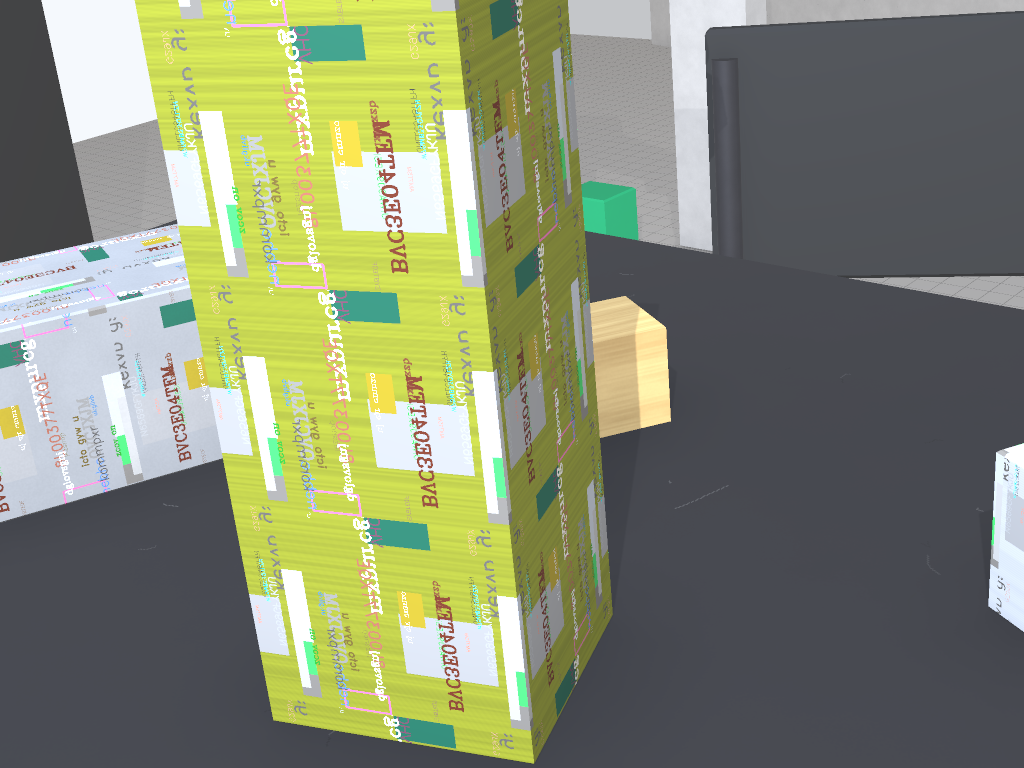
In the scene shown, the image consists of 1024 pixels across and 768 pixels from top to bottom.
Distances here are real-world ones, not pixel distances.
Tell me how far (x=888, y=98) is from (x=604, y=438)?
1.092m

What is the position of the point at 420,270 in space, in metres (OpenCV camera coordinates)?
(-0.020, -0.024, 0.309)

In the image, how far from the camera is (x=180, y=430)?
519 mm

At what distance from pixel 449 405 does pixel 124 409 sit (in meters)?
0.223

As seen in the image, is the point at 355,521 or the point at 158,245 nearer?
the point at 355,521

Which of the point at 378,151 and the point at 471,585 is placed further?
the point at 471,585

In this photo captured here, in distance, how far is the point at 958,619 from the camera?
0.397 m

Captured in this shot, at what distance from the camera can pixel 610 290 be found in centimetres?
65.6

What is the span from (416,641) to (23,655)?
14.0 cm

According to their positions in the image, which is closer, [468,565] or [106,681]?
[468,565]

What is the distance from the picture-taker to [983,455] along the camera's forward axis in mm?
481

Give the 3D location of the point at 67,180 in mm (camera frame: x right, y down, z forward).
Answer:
(-848, -388, 2747)

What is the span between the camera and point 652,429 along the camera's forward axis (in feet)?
1.712

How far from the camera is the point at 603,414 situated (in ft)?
1.694

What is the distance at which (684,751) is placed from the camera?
0.356 m

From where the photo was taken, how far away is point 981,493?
1.504 ft

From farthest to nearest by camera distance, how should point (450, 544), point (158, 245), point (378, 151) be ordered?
point (158, 245), point (450, 544), point (378, 151)

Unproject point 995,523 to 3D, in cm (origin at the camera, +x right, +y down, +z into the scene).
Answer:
(13.0, 3.8, 38.8)

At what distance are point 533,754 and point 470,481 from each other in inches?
2.99

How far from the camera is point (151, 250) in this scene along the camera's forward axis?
545 mm

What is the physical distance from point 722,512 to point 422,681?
142mm

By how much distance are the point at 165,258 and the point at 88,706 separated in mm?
193

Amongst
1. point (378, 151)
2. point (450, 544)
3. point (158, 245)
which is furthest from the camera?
point (158, 245)
